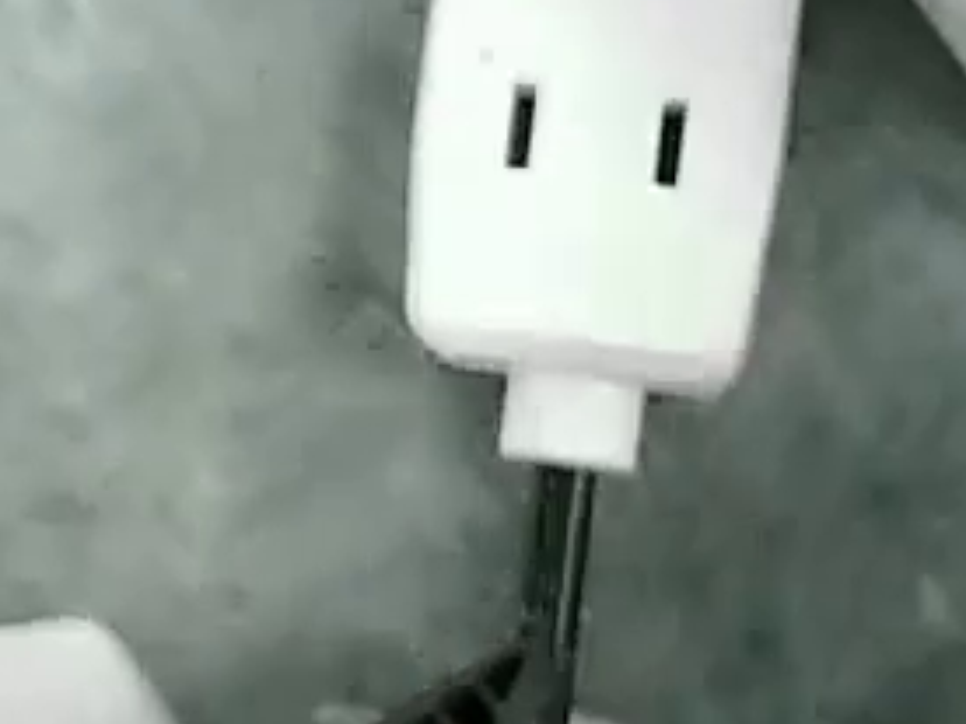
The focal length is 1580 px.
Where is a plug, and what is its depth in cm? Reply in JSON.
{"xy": [603, 92], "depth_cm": 12.8}
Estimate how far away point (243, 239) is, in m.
0.156
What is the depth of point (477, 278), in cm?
13.0
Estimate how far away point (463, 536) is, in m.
0.150
